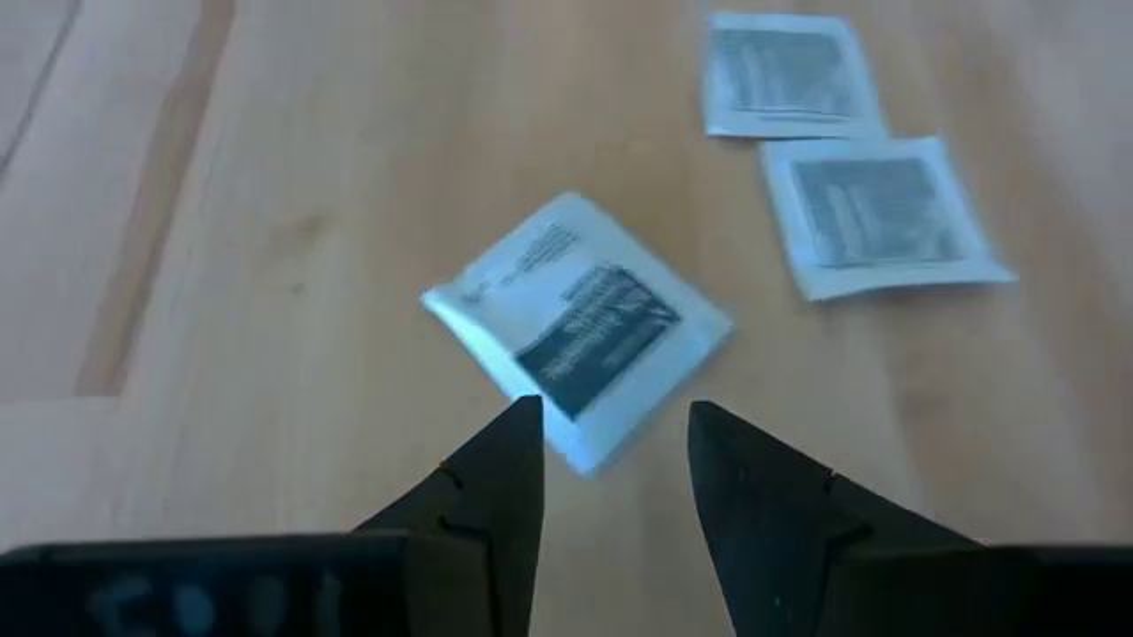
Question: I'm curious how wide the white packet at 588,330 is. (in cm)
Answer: Maybe 5.6 centimeters.

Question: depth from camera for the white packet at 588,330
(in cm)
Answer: 13.8 centimeters.

